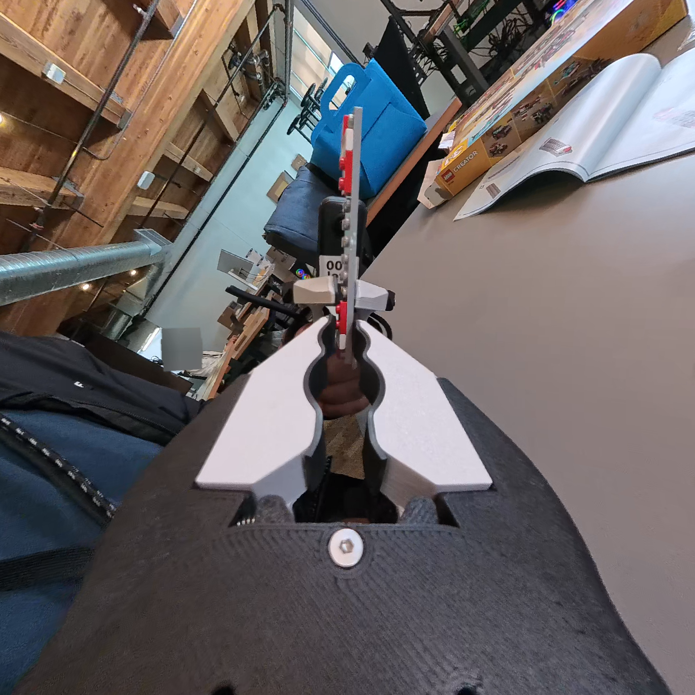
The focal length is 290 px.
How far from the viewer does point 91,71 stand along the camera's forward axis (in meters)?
3.058

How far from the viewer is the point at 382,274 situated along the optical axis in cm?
53.8

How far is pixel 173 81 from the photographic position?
11.488 feet

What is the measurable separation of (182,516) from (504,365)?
22.3 cm

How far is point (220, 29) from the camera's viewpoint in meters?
3.441

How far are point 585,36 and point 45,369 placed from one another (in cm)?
64.0

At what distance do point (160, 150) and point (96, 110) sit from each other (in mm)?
966

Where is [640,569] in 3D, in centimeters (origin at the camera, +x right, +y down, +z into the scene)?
(11.6, 8.8, 11.6)

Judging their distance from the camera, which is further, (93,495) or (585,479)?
(93,495)

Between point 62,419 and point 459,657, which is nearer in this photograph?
point 459,657

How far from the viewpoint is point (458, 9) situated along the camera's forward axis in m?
2.013

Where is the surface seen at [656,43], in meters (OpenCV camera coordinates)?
(0.311, -0.306, 0.293)

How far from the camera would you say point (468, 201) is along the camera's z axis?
1.387 feet

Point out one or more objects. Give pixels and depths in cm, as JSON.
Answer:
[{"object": "open instruction booklet", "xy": [602, 131], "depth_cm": 25.8}]

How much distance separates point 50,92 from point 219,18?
2.051 metres

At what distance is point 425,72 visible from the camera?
83.69 inches

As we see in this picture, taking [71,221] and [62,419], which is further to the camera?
[71,221]

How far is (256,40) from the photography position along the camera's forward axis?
4483 millimetres
